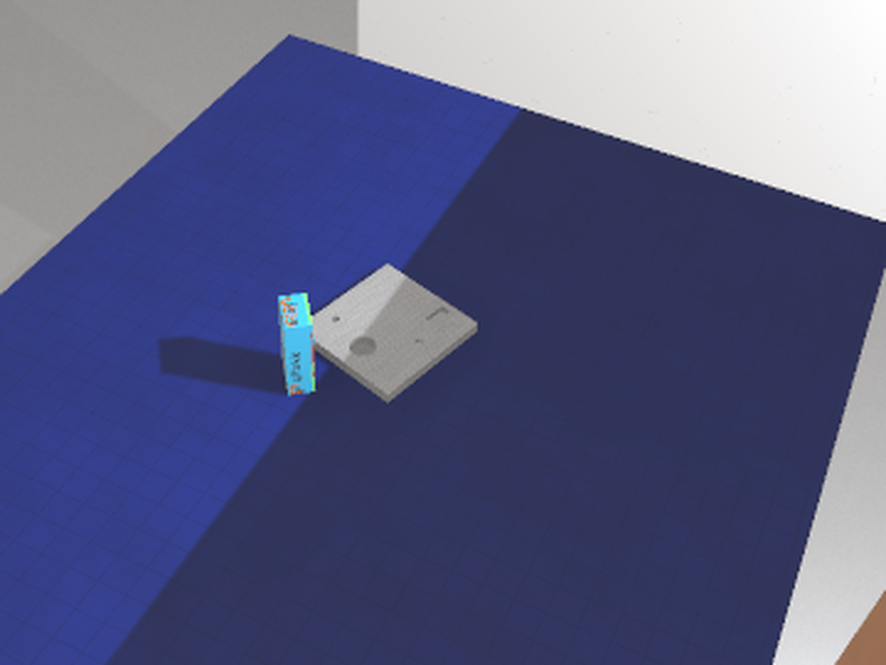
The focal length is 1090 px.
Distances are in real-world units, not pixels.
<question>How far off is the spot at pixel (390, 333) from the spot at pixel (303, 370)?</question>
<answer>8.4cm</answer>
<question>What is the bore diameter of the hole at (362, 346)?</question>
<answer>2.1cm</answer>
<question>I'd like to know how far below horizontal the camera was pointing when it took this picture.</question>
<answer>46°</answer>
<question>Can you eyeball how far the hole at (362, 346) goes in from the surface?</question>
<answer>0.8cm</answer>
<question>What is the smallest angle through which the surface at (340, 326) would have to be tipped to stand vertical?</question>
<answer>90°</answer>
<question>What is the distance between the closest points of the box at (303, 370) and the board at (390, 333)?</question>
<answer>1.1cm</answer>
